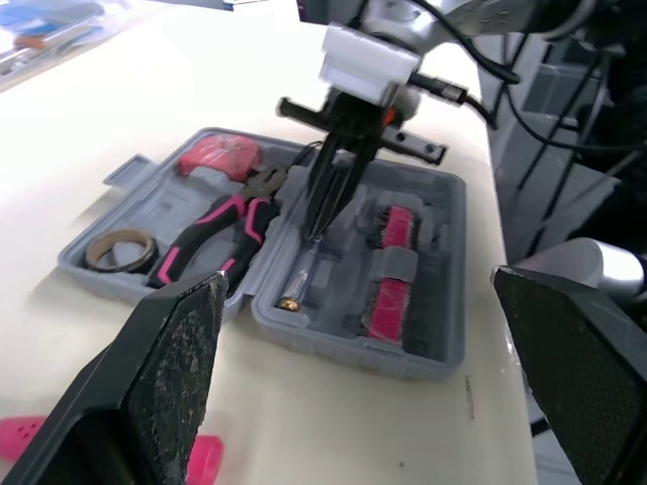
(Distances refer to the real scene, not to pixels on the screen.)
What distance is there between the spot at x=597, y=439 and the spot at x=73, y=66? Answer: About 61.2 cm
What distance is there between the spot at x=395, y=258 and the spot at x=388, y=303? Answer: About 3.7 cm
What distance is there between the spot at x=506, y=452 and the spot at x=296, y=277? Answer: About 13.7 cm
